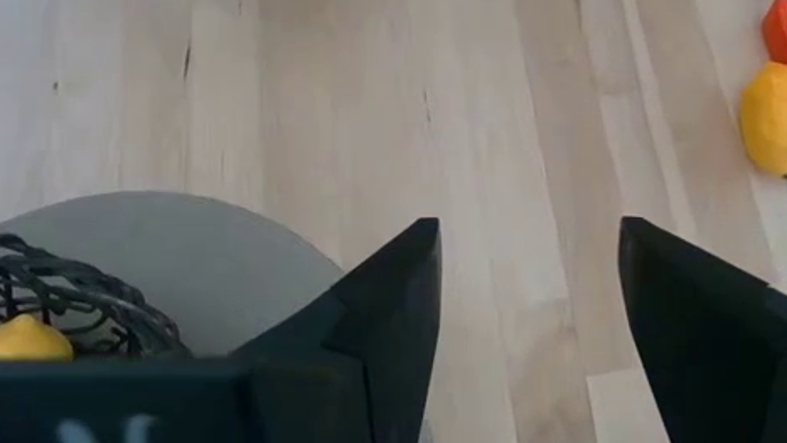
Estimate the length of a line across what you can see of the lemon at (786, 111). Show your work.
Physical size ~ 7.5 cm
Opposite edges: (786, 64), (786, 176)
Apparent size = 176 - 64 = 112 px
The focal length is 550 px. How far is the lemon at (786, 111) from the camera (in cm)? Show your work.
Depth = focal length * physical size / apparent size = 550 * 7.5 / 112 = 36.8 cm
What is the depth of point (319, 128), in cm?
36.9
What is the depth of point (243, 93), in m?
0.373
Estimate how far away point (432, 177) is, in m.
0.364
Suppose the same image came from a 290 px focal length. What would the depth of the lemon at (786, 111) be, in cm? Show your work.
Depth = focal length * physical size / apparent size = 290 * 7.5 / 112 = 19.4 cm
